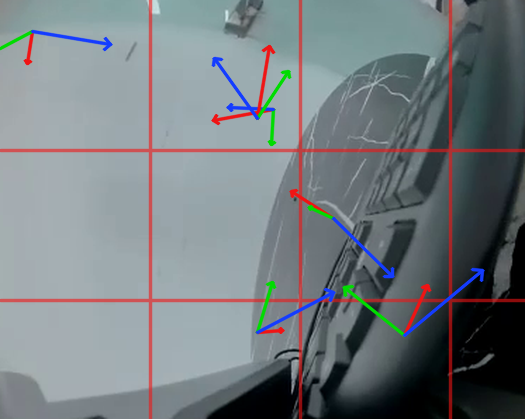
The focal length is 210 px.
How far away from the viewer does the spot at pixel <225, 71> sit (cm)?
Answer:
It's about 76.4cm away.
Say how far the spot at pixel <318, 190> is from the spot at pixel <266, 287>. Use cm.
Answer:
Estimated: 33.8cm.
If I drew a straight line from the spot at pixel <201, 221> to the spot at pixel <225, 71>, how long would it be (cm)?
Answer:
Best guess: 54.6cm.
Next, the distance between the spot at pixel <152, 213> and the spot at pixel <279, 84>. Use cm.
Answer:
About 63.7cm.
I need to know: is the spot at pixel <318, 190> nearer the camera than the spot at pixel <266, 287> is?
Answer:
yes
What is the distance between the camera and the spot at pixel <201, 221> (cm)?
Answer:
About 77.6cm.
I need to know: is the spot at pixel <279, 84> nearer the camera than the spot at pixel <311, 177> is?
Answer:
no
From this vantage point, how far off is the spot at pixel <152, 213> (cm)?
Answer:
Somewhere near 76.2cm.
